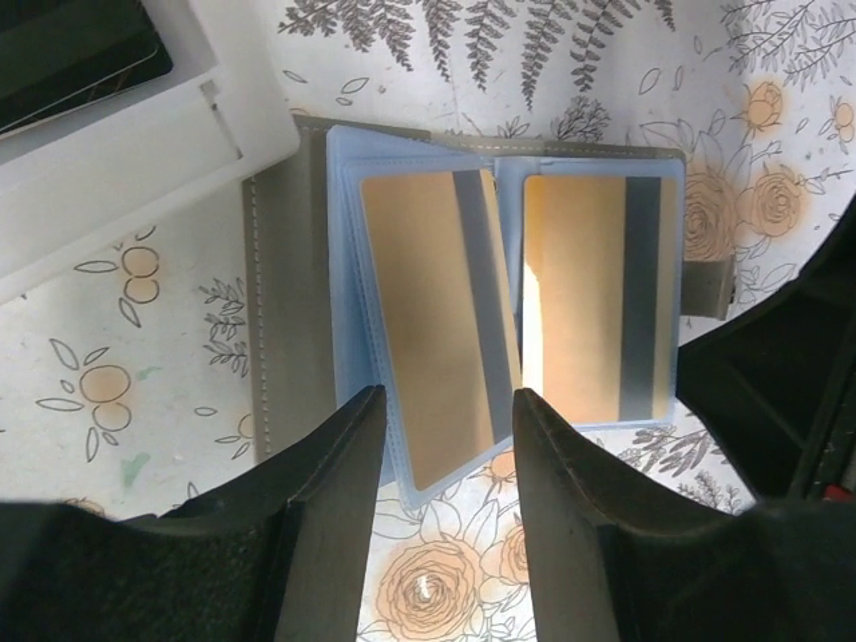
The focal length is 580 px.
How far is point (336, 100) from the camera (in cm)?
17.7
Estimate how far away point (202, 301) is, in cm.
17.1
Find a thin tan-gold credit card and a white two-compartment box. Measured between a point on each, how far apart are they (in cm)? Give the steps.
Thin tan-gold credit card: pixel (599, 261), depth: about 19.6 cm
White two-compartment box: pixel (0, 214), depth: about 11.8 cm
Offset in the image plane: about 14.3 cm
Depth offset = 19.6 - 11.8 = 7.8 cm
Distance = sqrt(offset in the image plane^2 + depth offset^2) = sqrt(14.3^2 + 7.8^2) = 16.3 cm
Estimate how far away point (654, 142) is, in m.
0.22
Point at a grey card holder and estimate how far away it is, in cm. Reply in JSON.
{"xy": [284, 190], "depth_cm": 17.5}
